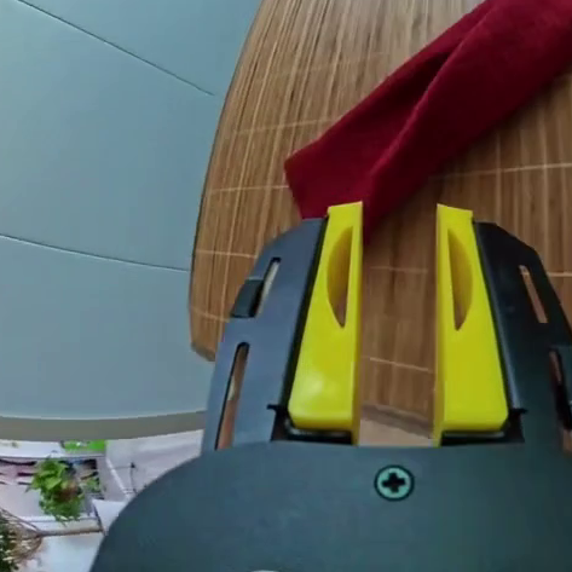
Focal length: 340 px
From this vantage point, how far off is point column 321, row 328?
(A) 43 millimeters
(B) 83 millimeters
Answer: B
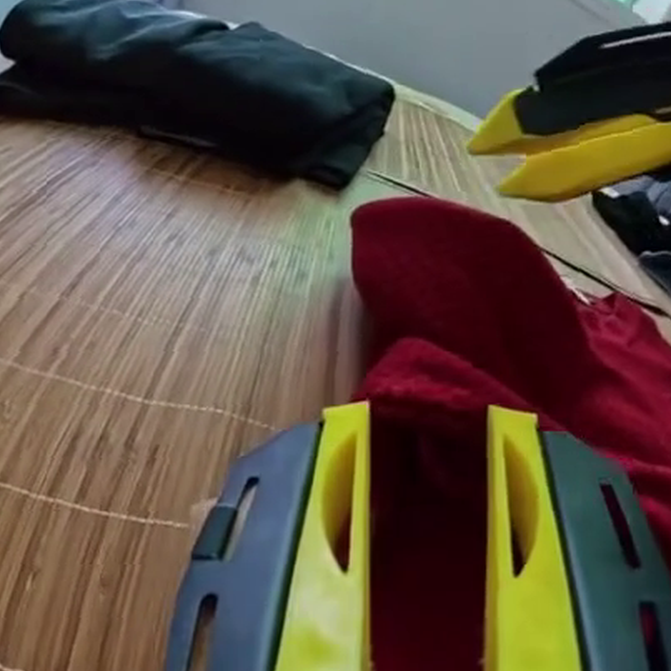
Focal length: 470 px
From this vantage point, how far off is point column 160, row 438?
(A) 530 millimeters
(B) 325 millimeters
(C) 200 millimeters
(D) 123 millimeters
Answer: C
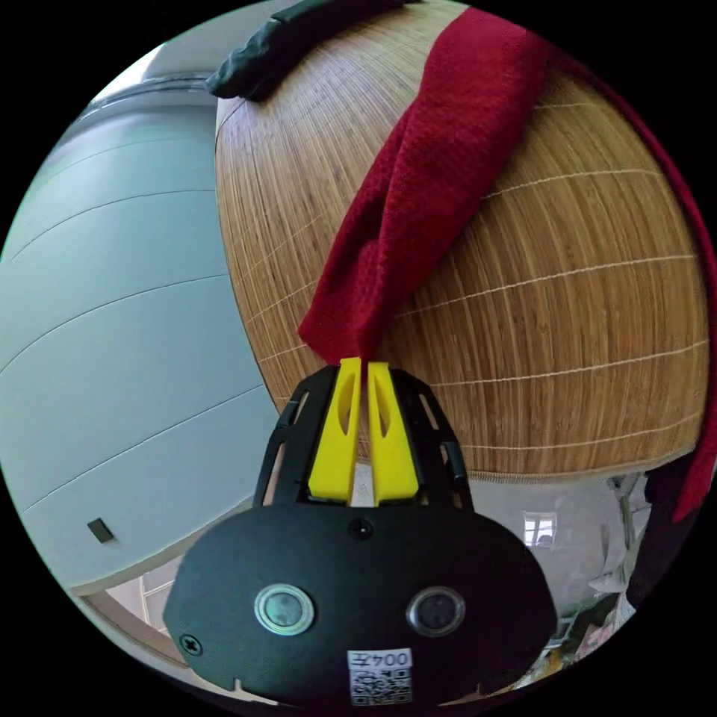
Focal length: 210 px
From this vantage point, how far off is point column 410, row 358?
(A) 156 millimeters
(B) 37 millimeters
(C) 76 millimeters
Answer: A
